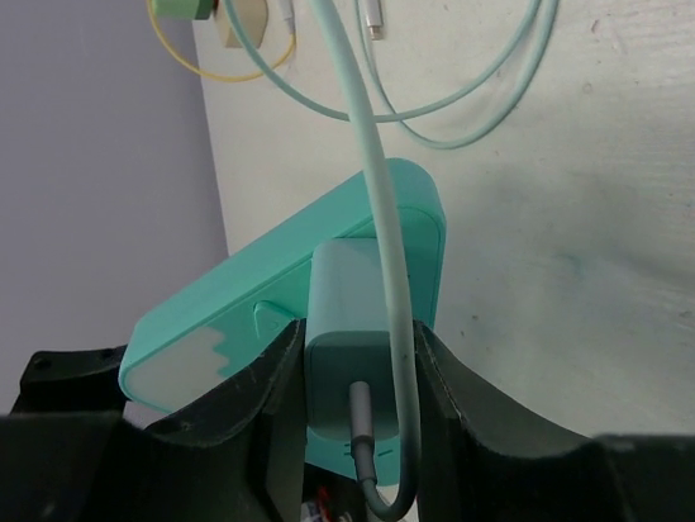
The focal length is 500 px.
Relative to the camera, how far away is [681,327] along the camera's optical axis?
0.150m

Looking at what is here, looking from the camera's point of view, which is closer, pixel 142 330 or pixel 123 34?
pixel 142 330

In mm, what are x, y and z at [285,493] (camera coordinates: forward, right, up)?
(76, -10, -36)

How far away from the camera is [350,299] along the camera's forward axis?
0.416ft

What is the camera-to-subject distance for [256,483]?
58mm

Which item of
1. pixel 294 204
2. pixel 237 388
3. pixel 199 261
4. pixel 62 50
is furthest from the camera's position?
pixel 199 261

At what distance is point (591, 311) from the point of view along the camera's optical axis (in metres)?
0.179

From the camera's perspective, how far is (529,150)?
0.190 meters

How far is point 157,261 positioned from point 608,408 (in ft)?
1.954

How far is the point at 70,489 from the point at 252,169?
0.490m

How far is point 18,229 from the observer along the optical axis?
58.3cm

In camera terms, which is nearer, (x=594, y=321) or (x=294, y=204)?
(x=594, y=321)

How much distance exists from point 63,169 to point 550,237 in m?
0.582

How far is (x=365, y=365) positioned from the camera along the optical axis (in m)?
0.119

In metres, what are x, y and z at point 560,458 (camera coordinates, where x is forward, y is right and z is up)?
(0.032, 0.014, -0.013)

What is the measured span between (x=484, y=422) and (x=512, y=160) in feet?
0.489

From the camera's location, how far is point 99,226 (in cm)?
62.0
